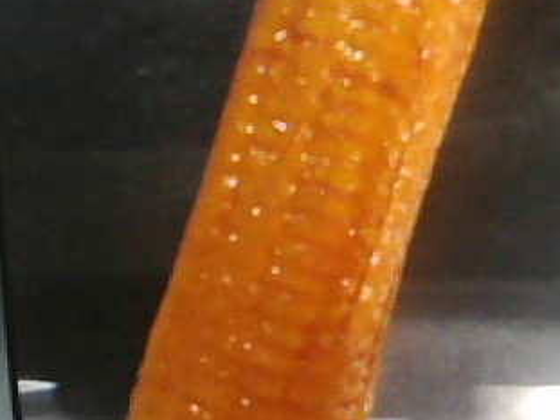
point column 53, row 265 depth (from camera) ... 18.3 centimeters
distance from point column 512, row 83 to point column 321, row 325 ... 6.5 centimeters
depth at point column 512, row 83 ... 17.0 centimeters
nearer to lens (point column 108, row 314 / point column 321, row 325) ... point column 321, row 325
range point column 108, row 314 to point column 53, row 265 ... 1.5 centimeters
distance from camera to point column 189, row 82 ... 17.8 centimeters
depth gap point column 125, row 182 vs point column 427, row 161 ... 3.6 centimeters
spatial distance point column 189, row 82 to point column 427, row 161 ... 5.6 centimeters
